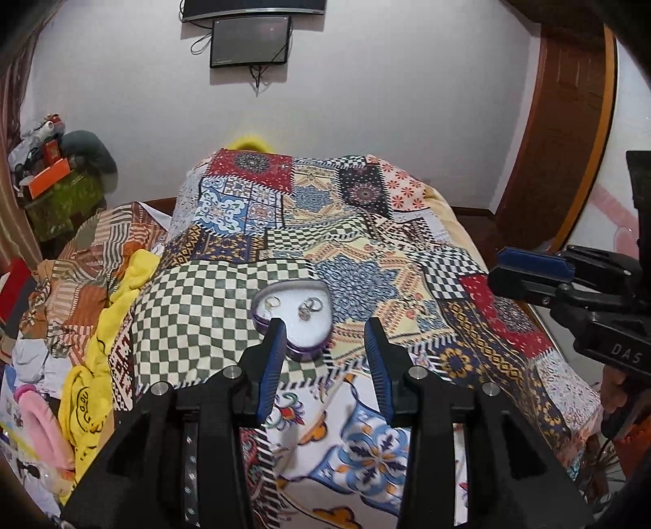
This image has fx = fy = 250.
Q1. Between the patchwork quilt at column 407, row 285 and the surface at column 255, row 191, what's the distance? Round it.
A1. 44cm

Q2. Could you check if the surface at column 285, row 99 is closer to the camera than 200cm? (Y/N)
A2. Y

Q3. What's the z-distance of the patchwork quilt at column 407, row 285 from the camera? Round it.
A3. 34cm

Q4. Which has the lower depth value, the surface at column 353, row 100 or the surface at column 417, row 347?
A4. the surface at column 417, row 347

